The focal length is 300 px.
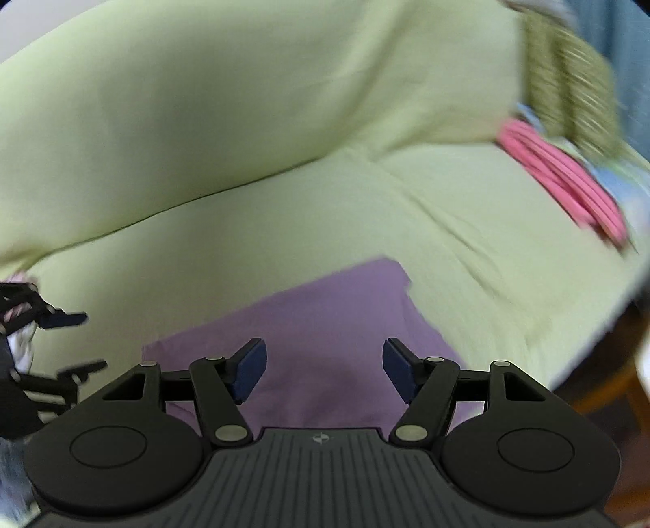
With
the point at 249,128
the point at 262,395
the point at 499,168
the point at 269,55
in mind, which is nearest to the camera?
the point at 262,395

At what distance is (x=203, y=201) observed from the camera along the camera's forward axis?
0.524 meters

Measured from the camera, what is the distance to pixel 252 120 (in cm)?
47.0

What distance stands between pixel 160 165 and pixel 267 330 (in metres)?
0.353

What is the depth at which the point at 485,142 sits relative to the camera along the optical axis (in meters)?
0.675

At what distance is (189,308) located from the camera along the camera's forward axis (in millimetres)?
380

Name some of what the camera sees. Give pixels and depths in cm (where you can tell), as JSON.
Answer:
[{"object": "folded purple cotton garment", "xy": [325, 345], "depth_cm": 34.9}, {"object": "light green cover", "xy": [244, 142], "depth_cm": 49.7}, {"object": "pink ribbed textile", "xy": [565, 179], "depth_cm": 50.8}, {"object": "olive patterned cushion", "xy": [569, 85]}]

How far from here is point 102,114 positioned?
329 mm

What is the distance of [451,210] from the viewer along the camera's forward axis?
0.506 metres

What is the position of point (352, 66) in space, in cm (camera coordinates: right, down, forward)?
(5.0, -39.8, 46.4)

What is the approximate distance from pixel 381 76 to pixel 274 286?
0.469 metres

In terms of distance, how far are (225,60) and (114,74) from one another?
0.180m

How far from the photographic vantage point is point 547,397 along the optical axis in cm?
6.2

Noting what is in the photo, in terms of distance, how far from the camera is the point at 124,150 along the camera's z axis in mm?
394

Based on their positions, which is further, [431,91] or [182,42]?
[431,91]

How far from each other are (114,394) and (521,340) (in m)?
0.443

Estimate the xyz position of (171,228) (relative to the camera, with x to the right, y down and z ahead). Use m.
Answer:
(-0.270, -0.091, 0.482)
